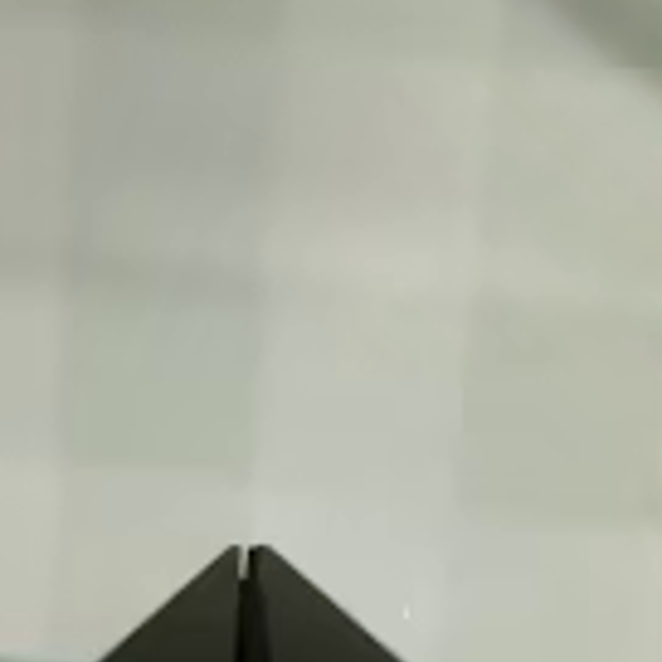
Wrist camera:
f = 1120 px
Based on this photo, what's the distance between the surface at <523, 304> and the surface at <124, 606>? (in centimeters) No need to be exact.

10 cm

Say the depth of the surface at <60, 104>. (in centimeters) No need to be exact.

21 cm

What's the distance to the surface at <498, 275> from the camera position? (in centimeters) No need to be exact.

22 cm

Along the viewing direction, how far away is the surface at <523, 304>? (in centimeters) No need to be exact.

22 cm

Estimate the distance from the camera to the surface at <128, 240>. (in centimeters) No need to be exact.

22 cm

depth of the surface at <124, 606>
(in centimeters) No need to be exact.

23 cm

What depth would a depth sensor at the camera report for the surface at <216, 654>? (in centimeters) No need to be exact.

14 cm

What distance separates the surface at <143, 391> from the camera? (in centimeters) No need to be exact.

22 cm

